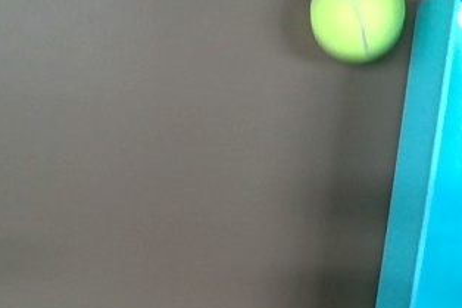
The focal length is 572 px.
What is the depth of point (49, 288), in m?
0.48
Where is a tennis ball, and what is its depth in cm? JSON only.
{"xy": [358, 12], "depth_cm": 38.6}
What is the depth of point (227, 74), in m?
0.45
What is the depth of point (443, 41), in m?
0.37
